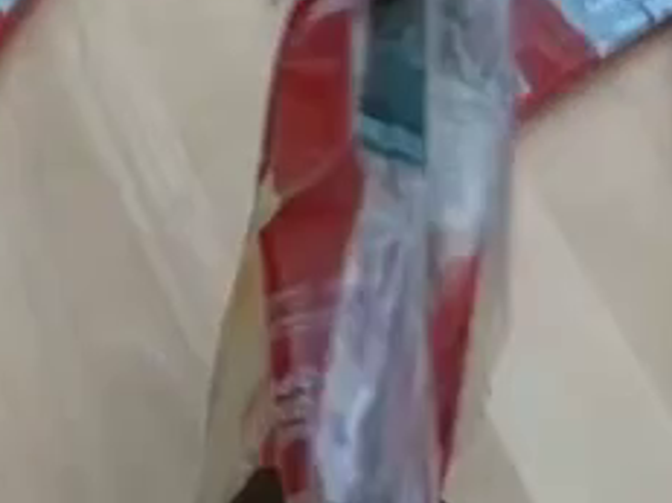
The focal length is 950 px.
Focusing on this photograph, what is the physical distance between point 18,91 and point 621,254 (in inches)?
7.45

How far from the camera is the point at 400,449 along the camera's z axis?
0.260 ft

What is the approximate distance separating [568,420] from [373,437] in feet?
0.61

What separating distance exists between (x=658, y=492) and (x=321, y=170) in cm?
18.5

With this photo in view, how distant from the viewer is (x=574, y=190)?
0.966 ft

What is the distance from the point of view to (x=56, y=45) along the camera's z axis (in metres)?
0.31

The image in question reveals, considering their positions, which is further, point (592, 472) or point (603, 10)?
point (603, 10)

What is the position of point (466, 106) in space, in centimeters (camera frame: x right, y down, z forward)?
(1.2, -1.4, 9.5)

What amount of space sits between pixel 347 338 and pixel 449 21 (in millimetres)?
34

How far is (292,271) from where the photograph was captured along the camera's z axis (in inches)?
3.61

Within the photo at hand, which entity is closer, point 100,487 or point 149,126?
point 100,487

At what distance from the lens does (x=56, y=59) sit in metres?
0.30

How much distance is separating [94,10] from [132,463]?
0.531 ft

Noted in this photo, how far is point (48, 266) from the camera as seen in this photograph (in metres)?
0.26

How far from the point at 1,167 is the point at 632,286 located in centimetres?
18.7

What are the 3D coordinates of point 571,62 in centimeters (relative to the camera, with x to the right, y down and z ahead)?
(7.0, -5.7, 30.7)

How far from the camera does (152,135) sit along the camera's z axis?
0.29 metres

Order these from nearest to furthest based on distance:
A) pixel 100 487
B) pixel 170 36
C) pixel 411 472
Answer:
pixel 411 472, pixel 100 487, pixel 170 36

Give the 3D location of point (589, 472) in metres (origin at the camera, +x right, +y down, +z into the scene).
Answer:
(0.064, 0.057, 0.246)

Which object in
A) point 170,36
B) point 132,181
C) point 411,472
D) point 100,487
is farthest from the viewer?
point 170,36

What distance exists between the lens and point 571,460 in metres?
0.25

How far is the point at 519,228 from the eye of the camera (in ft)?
0.94

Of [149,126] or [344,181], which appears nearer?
[344,181]
